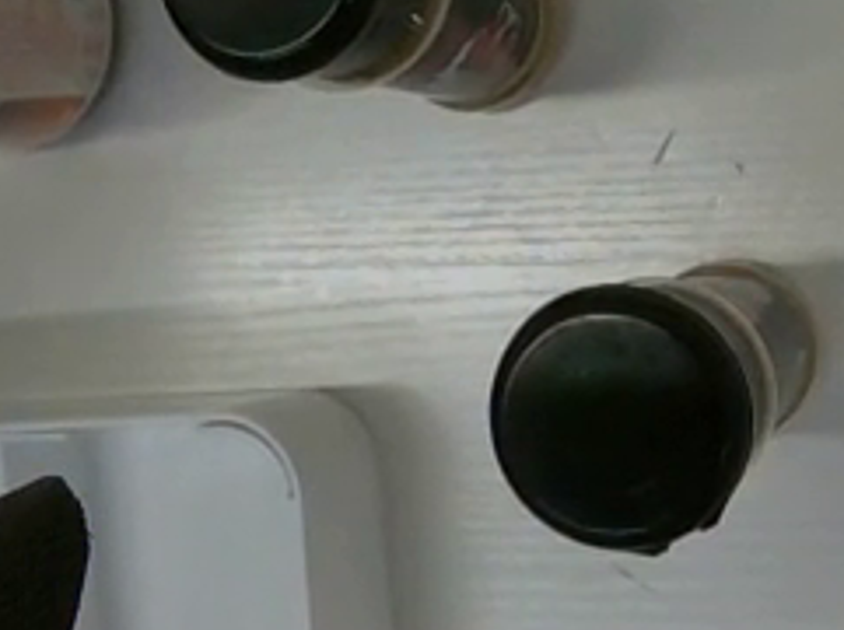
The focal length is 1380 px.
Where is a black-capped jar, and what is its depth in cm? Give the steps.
Pixel: (646, 393)
Edges: (634, 283), (682, 534)
Apparent size = √((682 - 634)² + (534 - 283)²) = 256 px
Physical size ≈ 3.8 cm
Depth = focal length × physical size / apparent size = 1380 × 3.8 / 256 = 20.5 cm
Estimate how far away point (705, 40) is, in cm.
30.0
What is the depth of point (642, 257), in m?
0.309
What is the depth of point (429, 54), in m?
0.253
